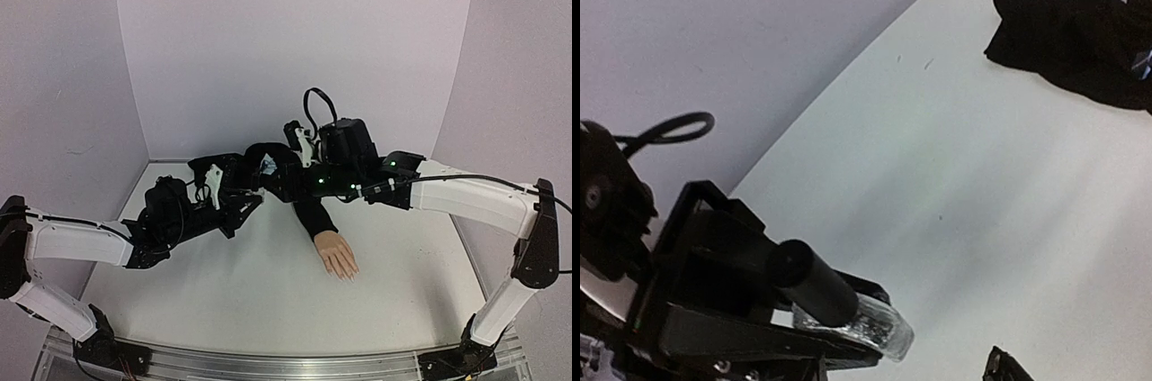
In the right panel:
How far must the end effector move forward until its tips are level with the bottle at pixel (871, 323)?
26 millimeters
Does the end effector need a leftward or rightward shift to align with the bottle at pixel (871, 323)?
left
